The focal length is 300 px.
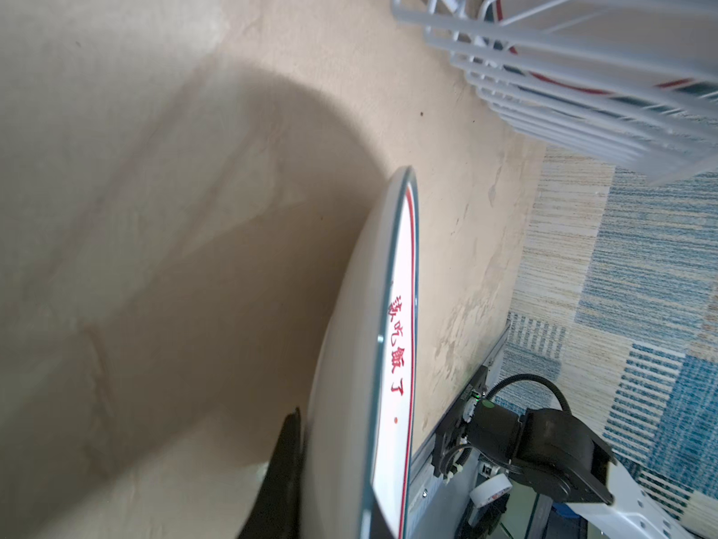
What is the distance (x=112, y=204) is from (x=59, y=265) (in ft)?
0.056

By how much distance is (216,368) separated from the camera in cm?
9.9

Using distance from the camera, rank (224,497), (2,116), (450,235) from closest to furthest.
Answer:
(2,116), (224,497), (450,235)

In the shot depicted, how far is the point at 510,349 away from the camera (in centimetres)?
73.7

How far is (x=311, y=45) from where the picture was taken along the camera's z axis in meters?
0.102

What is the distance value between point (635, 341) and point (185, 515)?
0.748 meters

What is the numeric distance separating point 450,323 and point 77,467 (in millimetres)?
309

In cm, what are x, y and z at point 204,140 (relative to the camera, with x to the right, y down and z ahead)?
(-4.4, -3.4, 7.9)

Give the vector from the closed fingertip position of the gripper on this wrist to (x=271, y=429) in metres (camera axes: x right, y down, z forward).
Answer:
(-0.024, 0.017, 0.034)

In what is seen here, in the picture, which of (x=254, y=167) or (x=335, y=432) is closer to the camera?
(x=335, y=432)

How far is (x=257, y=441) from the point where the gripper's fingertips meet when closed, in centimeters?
4.5

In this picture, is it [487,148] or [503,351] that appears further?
[503,351]

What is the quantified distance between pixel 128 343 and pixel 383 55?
0.145 metres

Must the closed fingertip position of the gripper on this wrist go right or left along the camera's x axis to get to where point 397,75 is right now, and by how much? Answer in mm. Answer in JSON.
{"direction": "right", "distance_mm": 32}

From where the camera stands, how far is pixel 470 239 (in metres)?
0.320

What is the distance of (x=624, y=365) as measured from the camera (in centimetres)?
62.8

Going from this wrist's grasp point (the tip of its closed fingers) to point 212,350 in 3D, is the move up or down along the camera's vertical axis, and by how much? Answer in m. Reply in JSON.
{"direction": "up", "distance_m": 0.023}

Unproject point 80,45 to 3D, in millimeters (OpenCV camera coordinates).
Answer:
(-58, -44, 54)

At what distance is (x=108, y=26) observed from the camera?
0.186 ft

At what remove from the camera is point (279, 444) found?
75 millimetres

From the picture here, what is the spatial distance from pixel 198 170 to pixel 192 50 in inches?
1.11

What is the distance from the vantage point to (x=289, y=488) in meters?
0.065

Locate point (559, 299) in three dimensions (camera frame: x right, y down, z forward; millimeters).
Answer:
(394, 55, 668)

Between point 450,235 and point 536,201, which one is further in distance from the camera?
point 536,201

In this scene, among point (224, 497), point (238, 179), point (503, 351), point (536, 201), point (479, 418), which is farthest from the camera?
point (503, 351)

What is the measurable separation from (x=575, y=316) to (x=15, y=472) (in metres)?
0.777

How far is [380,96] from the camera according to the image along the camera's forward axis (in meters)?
0.141
